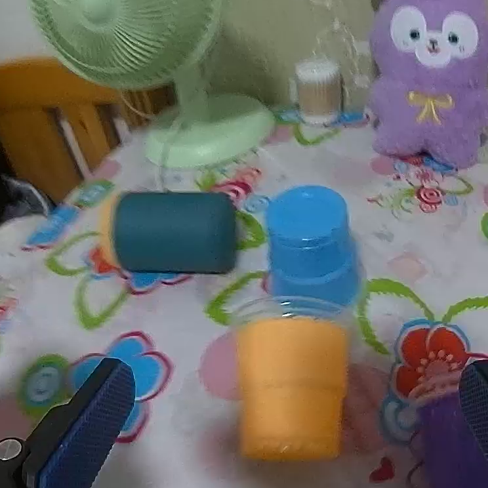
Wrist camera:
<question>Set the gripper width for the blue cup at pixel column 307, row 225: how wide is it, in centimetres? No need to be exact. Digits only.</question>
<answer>6</answer>
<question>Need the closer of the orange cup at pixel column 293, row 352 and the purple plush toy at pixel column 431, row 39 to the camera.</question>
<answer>orange cup</answer>
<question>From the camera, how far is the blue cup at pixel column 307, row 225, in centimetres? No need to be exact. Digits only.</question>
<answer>25</answer>
